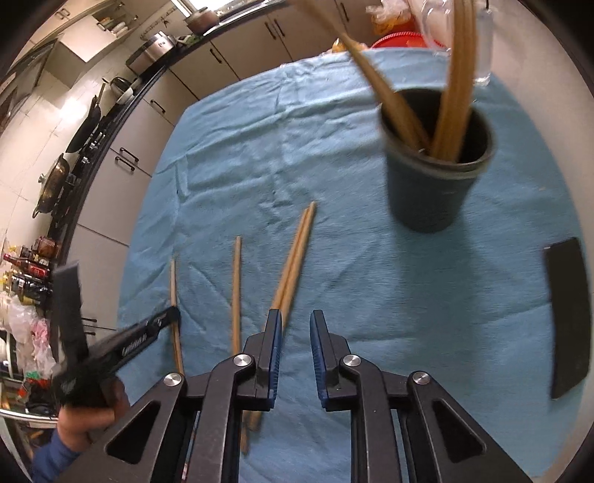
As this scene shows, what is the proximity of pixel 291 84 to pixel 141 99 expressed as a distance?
3.637ft

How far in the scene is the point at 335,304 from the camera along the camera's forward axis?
191 millimetres

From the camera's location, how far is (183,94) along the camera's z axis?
3.612 ft

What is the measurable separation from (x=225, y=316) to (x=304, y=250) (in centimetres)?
10.8

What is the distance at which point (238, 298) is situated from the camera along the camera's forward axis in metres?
0.225

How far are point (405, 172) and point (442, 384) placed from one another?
0.165 m

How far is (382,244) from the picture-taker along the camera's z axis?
0.627 feet

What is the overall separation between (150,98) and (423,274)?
146.2 centimetres

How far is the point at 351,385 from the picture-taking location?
0.069 meters

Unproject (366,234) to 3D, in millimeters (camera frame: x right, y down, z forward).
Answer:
(67, -20, 199)

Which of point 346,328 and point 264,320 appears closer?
point 346,328

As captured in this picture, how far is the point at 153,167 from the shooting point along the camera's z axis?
0.978m

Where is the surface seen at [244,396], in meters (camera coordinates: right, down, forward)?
(-0.016, 0.047, 0.065)

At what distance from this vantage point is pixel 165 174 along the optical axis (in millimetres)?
365

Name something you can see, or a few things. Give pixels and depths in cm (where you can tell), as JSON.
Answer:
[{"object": "bright window", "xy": [222, 3]}, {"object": "wok", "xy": [51, 182]}, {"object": "black countertop", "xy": [131, 97], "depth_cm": 85.6}]

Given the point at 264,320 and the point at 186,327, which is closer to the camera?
the point at 264,320

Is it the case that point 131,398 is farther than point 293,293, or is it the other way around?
point 131,398

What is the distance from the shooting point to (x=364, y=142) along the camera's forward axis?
22.8 cm
